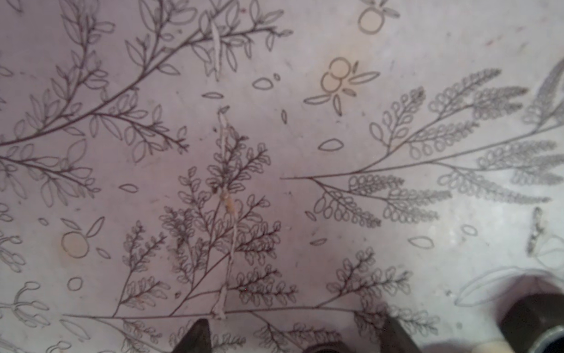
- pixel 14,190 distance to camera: 102 mm
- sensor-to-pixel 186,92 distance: 86 mm
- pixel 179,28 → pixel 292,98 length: 34 mm
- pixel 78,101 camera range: 91 mm
